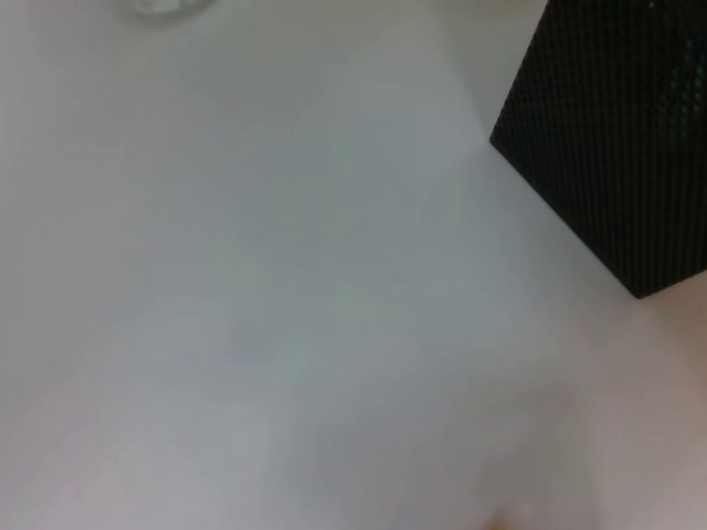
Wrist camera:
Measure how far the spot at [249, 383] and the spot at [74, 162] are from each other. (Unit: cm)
About 9.5 centimeters.
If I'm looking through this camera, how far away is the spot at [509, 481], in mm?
About 202 millimeters.
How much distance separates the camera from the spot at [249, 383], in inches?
About 8.2 inches.
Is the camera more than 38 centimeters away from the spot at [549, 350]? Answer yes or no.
No.
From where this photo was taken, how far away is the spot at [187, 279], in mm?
About 217 millimeters.
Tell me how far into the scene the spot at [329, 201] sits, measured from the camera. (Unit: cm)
About 22.2 centimeters.
